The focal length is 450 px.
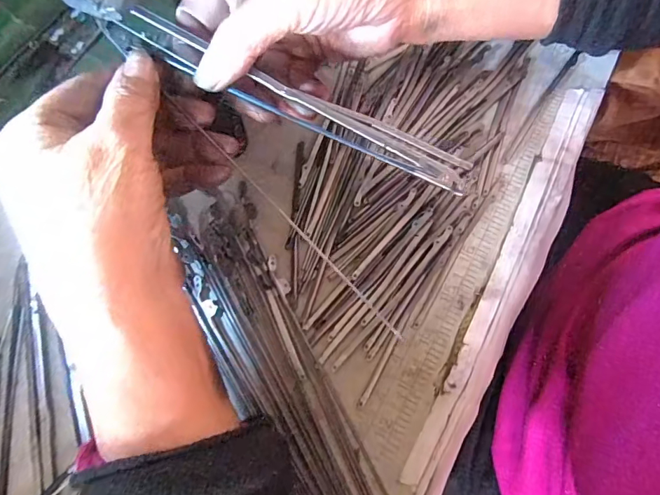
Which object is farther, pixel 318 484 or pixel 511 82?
pixel 511 82

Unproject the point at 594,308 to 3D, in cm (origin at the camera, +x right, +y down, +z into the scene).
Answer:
(17.7, 4.1, 28.5)

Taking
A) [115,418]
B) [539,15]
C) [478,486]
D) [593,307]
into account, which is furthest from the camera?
[478,486]

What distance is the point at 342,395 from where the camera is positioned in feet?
0.777

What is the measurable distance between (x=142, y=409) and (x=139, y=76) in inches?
5.45

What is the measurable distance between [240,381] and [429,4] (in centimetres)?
21.2

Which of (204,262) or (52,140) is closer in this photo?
(52,140)

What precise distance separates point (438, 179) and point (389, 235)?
49 mm

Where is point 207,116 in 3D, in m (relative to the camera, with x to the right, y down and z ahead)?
(-0.056, -0.062, 0.216)

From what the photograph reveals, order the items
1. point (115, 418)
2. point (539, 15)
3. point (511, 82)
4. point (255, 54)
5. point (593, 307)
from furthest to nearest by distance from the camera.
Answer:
point (593, 307) → point (511, 82) → point (539, 15) → point (255, 54) → point (115, 418)

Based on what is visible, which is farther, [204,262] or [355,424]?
[204,262]

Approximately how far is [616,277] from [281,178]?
22.8cm

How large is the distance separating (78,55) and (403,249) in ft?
0.712

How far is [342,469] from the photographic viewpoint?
229 millimetres

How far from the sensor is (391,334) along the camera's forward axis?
239 millimetres

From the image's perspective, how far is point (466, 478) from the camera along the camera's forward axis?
345 millimetres

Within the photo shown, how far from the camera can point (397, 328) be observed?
23.9 cm

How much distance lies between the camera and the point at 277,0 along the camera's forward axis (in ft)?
0.623

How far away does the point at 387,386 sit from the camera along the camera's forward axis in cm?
23.6

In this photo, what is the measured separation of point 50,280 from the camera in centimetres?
17.5

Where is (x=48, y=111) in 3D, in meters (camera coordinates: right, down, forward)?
(-0.109, -0.054, 0.189)

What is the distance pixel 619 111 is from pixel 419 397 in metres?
0.423

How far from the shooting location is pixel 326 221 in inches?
10.06
